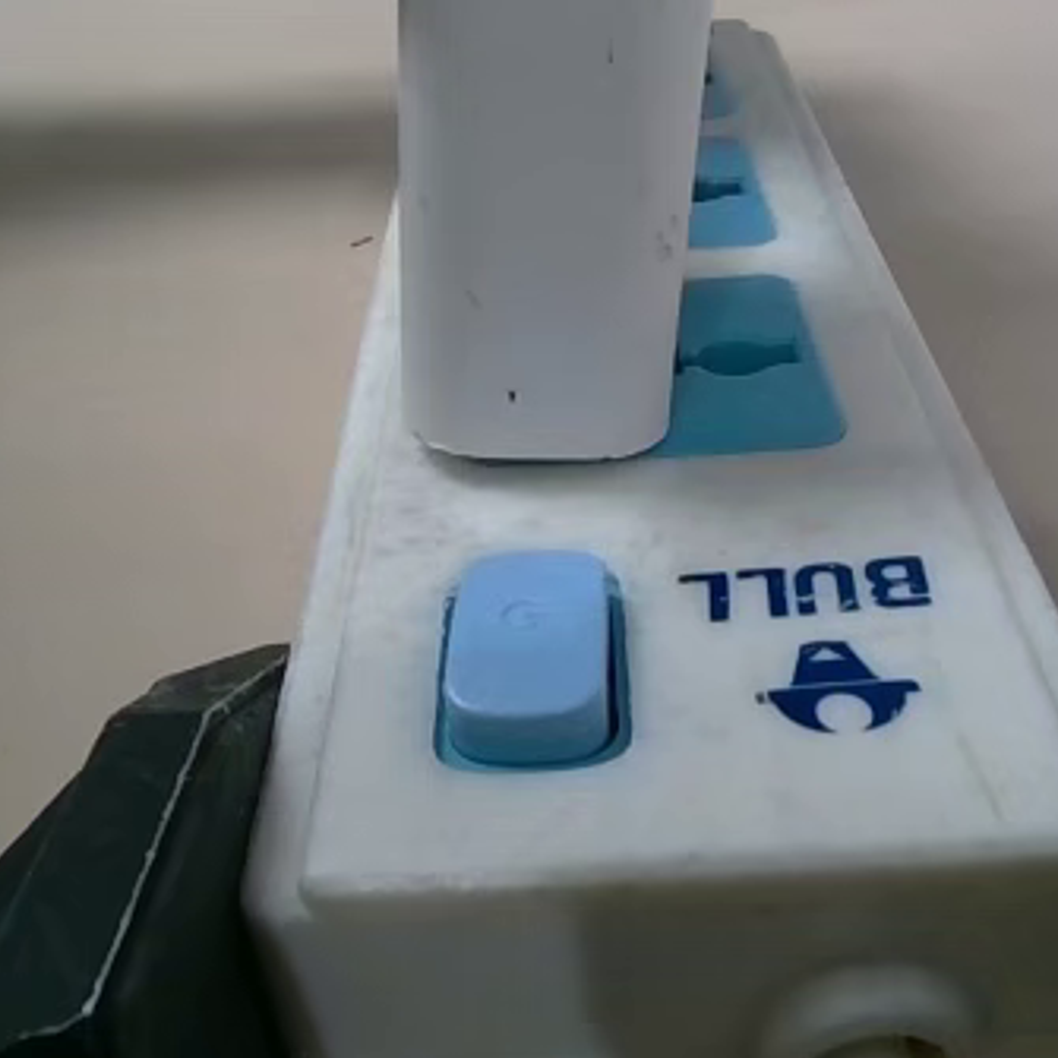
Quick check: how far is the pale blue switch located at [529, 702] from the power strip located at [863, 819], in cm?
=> 2.1
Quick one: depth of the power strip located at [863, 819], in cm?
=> 7.2
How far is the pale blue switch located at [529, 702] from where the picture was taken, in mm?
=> 75
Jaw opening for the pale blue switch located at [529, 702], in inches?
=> 0.4
